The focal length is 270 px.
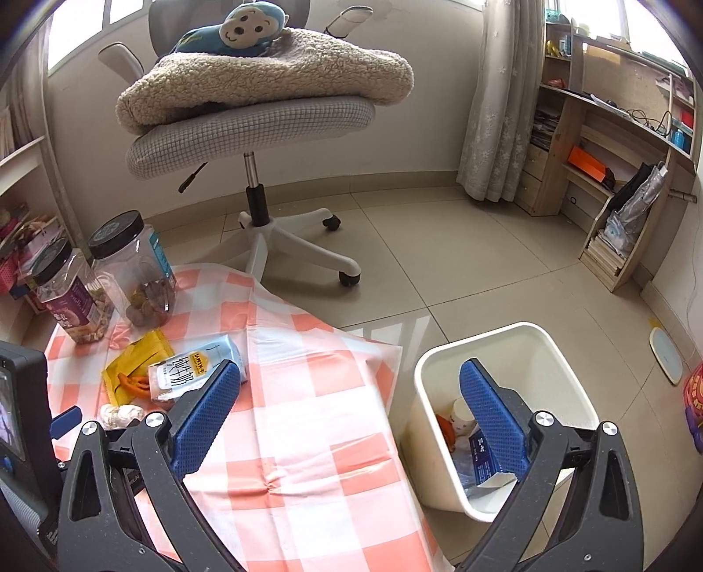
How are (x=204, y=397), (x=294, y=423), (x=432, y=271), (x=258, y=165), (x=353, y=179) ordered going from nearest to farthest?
(x=204, y=397), (x=294, y=423), (x=432, y=271), (x=258, y=165), (x=353, y=179)

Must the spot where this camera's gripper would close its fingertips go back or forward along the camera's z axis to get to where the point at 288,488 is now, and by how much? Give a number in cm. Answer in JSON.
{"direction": "forward", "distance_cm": 6.9}

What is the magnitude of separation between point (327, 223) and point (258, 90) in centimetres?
66.7

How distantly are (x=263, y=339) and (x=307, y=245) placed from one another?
1.447ft

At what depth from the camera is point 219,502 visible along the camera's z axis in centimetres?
17.7

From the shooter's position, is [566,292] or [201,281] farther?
[566,292]

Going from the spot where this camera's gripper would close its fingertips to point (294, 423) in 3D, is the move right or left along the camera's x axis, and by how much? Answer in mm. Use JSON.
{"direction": "left", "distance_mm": 60}

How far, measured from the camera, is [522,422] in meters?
0.064

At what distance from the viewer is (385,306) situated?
72.7cm

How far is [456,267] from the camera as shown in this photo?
85.1cm

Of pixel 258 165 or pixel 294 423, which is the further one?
pixel 258 165

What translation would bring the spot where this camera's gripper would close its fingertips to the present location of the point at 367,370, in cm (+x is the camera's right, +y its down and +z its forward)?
(1.8, 6.0, 17.6)

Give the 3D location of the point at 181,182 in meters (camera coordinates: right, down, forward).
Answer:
(-0.770, -0.476, 0.984)

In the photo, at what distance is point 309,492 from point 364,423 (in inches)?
3.60

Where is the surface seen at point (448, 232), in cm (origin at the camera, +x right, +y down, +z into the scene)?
(38.2, -21.7, 100.5)

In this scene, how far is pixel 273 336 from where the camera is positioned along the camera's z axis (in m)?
0.329

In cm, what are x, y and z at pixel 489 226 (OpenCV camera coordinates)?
(60.5, -26.9, 105.9)

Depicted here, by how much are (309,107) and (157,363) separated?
0.422 m

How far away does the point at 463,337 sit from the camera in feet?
2.124

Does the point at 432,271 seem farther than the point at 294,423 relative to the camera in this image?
Yes

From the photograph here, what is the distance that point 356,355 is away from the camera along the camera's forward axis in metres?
0.323

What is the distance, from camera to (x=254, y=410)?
256mm

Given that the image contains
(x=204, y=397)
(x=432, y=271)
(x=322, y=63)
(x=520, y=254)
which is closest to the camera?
(x=204, y=397)

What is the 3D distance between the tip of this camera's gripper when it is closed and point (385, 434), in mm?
165

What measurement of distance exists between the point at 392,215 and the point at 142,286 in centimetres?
96.7

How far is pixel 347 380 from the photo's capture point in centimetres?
29.0

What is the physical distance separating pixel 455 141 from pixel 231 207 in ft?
3.842
